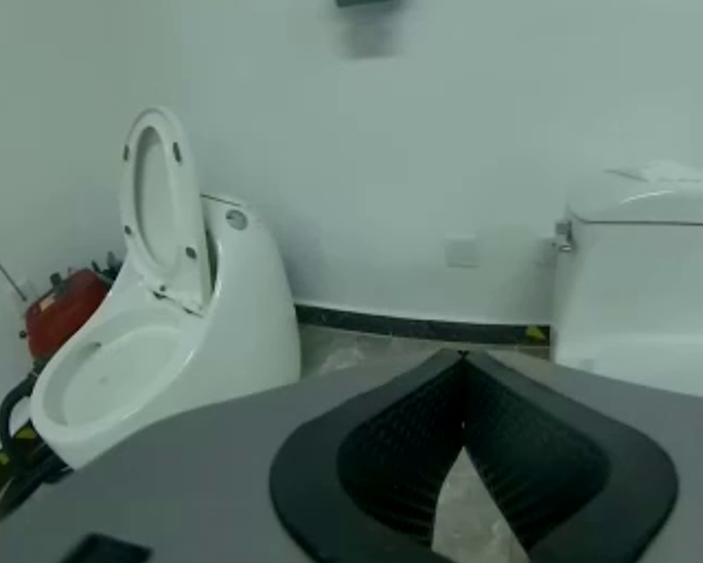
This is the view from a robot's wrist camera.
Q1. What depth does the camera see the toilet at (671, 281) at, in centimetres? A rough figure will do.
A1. Roughly 38 centimetres from the viewpoint.

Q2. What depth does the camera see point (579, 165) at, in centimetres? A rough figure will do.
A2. Roughly 61 centimetres from the viewpoint.

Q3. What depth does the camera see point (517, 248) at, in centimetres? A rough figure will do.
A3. Roughly 81 centimetres from the viewpoint.

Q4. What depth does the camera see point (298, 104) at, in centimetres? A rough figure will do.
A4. Roughly 84 centimetres from the viewpoint.

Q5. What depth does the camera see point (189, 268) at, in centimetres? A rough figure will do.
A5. Roughly 71 centimetres from the viewpoint.

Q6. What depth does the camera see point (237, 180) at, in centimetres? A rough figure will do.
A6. Roughly 109 centimetres from the viewpoint.

